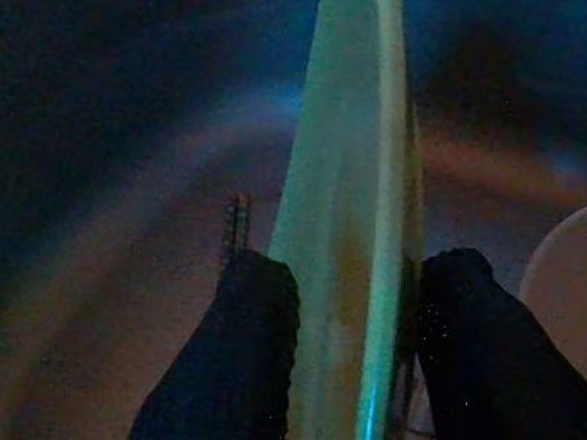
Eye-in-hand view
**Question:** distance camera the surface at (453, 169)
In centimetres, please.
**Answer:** 36cm

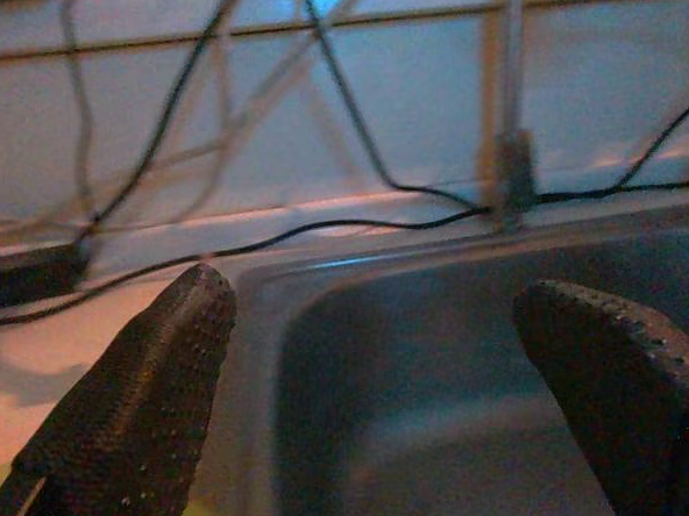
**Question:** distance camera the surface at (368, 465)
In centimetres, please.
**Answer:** 41cm

